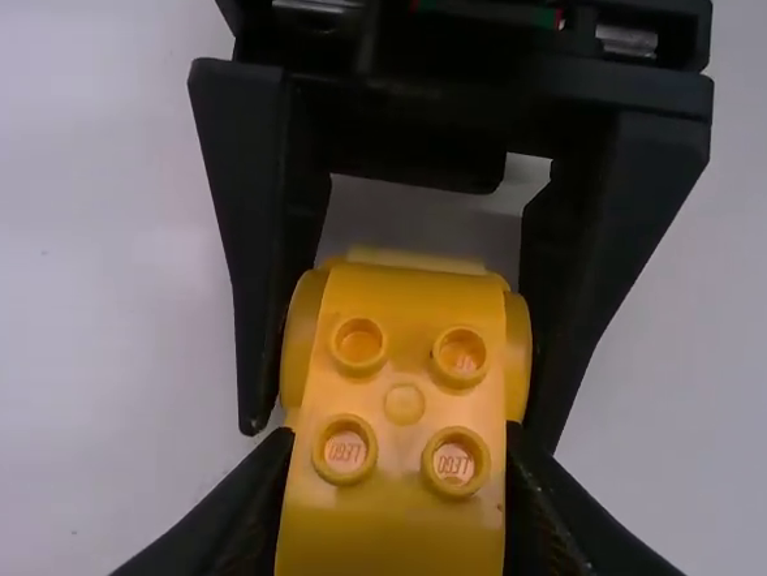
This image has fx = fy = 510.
The planar move that aligns the end effector with the curved yellow plastic block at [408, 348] is 0.1 inches to the right and 0.9 inches up.
In this image, the depth of the curved yellow plastic block is roughly 3.4 inches.
